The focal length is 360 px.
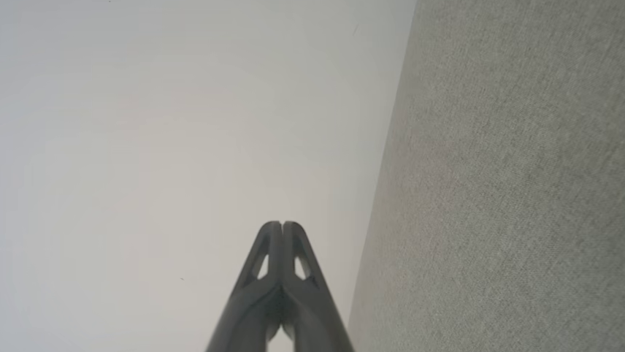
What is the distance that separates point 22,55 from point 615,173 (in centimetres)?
59.7

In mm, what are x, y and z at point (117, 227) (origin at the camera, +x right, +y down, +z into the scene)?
(-316, 84, 555)

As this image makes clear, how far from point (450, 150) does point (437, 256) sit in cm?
8.0

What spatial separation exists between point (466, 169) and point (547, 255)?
3.11 inches

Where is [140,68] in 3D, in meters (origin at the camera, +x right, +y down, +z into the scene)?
(-0.236, -0.148, 0.468)

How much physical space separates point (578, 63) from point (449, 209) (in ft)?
0.419

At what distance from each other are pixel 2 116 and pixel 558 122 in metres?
0.618

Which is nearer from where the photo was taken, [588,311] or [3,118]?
[588,311]

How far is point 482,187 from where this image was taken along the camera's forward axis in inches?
8.81

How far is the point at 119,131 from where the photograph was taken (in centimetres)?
49.7

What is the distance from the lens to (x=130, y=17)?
1.451 feet

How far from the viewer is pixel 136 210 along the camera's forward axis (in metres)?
0.550

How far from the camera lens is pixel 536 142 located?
181 mm

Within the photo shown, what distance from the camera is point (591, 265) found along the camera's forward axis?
15.3 cm

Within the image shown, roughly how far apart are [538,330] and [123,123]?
1.690ft

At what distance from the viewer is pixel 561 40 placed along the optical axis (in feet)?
0.545

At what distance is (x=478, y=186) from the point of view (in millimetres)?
228

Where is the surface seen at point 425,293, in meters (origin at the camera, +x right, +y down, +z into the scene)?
(0.089, 0.094, 0.300)

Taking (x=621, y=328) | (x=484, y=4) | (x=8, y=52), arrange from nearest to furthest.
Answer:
(x=621, y=328) < (x=484, y=4) < (x=8, y=52)

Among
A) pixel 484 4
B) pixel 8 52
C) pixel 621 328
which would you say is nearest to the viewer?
pixel 621 328

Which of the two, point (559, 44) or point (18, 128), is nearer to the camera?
point (559, 44)

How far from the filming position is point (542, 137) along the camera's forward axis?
17.8cm
